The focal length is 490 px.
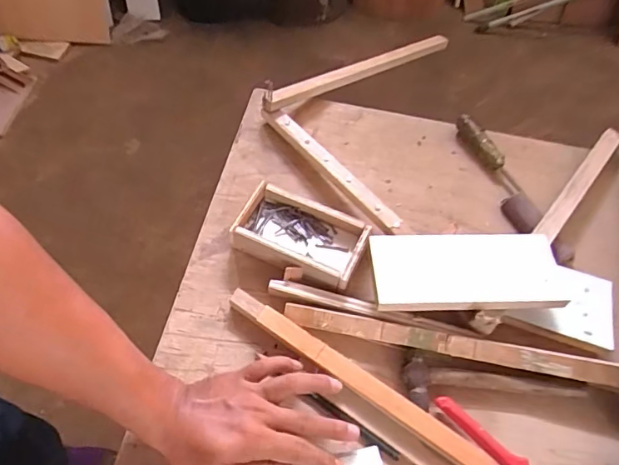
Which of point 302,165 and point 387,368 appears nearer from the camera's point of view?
point 387,368

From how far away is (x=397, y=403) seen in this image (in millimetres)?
468

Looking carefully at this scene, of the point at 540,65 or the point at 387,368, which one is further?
the point at 540,65

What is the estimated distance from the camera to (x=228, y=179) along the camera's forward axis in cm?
62.5

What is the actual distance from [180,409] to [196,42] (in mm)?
1573

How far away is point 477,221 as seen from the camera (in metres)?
0.613

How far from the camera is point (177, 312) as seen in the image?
52.8 centimetres

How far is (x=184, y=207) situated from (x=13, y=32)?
2.886 ft

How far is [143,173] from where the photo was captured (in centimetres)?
147.8

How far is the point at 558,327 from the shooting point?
1.696 ft

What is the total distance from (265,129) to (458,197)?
269 mm

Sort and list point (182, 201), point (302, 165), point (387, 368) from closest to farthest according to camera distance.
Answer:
point (387, 368), point (302, 165), point (182, 201)

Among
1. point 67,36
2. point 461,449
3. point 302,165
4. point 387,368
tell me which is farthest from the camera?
point 67,36

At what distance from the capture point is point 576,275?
0.555 meters

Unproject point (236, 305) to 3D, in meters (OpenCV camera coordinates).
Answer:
(-0.078, 0.078, 0.520)

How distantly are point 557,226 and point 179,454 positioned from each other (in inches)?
19.01

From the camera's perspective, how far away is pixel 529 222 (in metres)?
0.600

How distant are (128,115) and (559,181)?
136.4 cm

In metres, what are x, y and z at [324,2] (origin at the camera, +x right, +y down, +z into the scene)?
(0.054, -0.807, 1.733)

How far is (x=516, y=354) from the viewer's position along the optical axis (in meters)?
0.495

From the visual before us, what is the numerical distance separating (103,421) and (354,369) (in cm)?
90.2

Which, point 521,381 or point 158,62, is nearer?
point 521,381

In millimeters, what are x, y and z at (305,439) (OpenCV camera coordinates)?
(-3, 186, 439)
